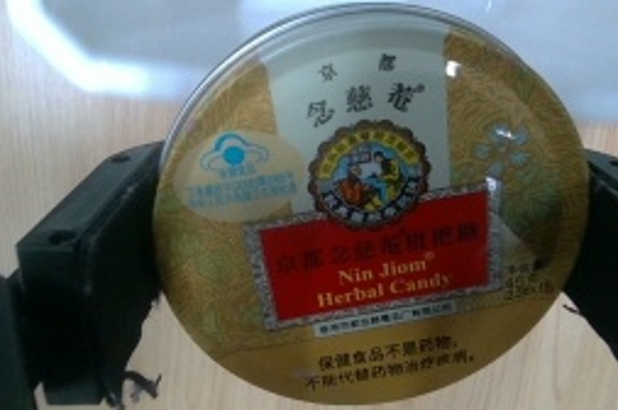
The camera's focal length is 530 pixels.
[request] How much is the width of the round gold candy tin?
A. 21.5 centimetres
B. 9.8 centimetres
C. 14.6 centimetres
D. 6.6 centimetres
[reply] D. 6.6 centimetres
